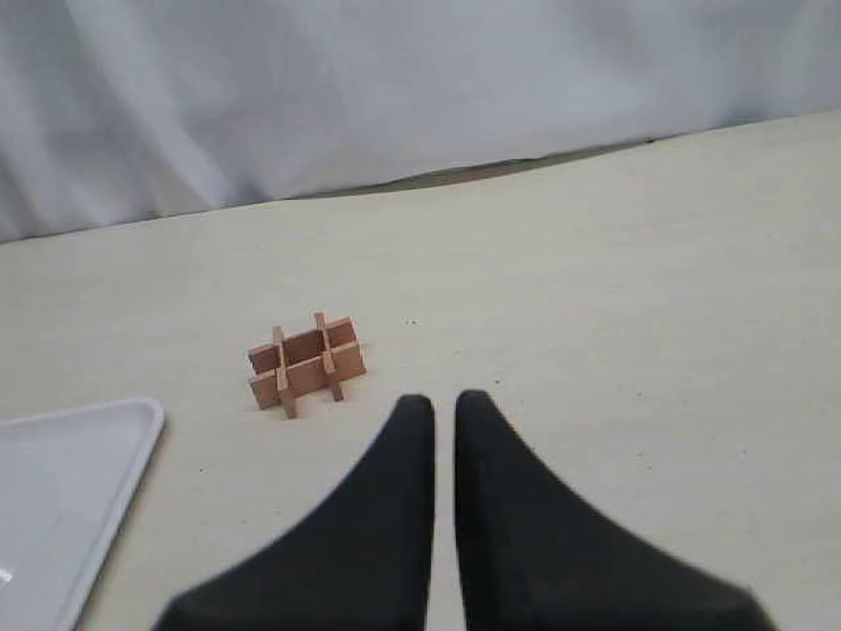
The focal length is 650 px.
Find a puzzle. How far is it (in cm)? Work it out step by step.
Location: (313, 360)
Endpoints: (249, 383), (358, 348)
Size in pixels = sqrt((358 - 249)^2 + (383 - 348)^2) = 114 px
Actual size: about 7.5 cm
Depth = focal length * actual size / size in pixels = 650 * 7.5 / 114 = 42.8 cm
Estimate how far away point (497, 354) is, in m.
0.425
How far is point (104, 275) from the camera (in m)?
0.648
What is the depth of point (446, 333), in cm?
45.5
